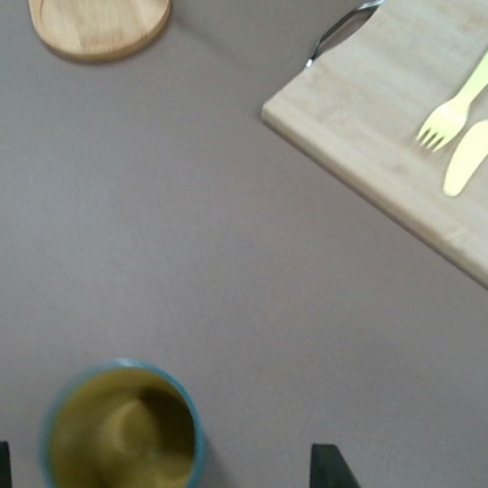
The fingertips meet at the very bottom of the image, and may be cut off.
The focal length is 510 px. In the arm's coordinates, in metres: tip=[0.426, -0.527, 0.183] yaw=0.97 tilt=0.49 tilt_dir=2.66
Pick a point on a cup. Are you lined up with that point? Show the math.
Cup: pixel (122, 447)
Spot straight below the gripper: (198, 482)
Offset right in the image: about -0.050 m
Offset up in the image: about 0.024 m
Image right, in the arm's axes = (cos(yaw), sin(yaw)) = (cos(0.97), sin(0.97)) = (0.565, 0.825)
Image up, in the arm's axes = (-sin(yaw), cos(yaw)) = (-0.825, 0.565)
Move = offset right * image right + offset up * image up = -0.050 * (0.565, 0.825) + 0.024 * (-0.825, 0.565) = (-0.048, -0.028) m
Target = tip + move = (0.426, -0.527) + (-0.048, -0.028) = (0.378, -0.555) m
Length of the move = sqrt((-0.048)^2 + (-0.028)^2) = 0.056 m
Lined up (within 0.02 m)? 0.056 >= 0.02, so no
